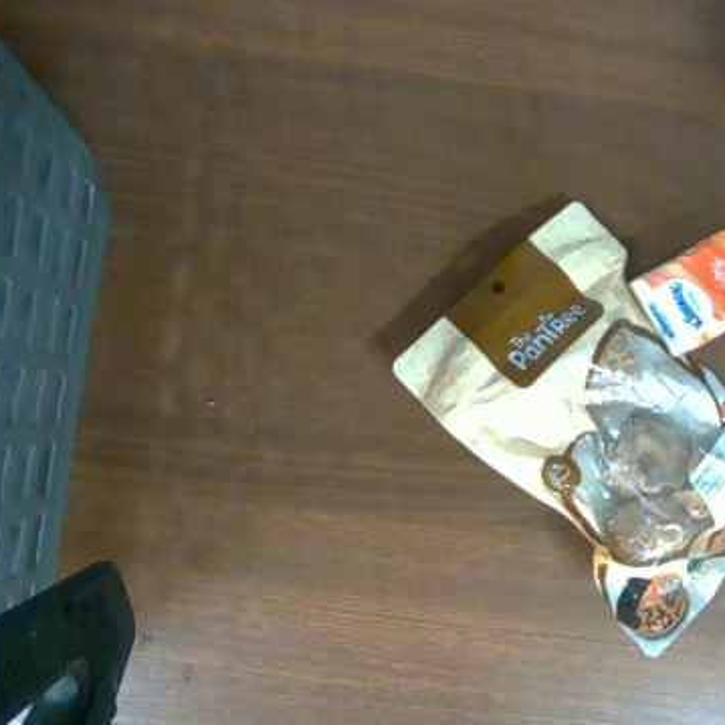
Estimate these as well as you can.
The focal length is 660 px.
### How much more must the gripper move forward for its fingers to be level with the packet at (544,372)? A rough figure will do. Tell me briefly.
10 inches forward.

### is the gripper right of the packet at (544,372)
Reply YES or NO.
NO.

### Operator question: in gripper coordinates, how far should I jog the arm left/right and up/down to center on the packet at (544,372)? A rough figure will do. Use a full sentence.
It's 2 inches right and 4 inches down in the gripper's frame.

